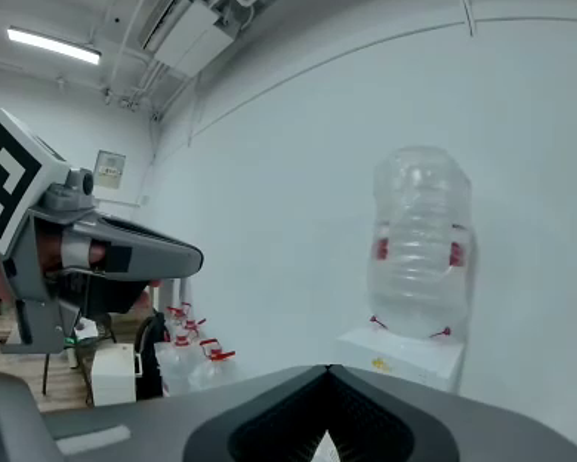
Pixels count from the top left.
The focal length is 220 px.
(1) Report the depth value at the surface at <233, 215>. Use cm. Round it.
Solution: about 150 centimetres
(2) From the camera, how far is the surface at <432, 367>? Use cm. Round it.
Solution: about 35 centimetres
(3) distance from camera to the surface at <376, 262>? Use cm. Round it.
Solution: about 54 centimetres
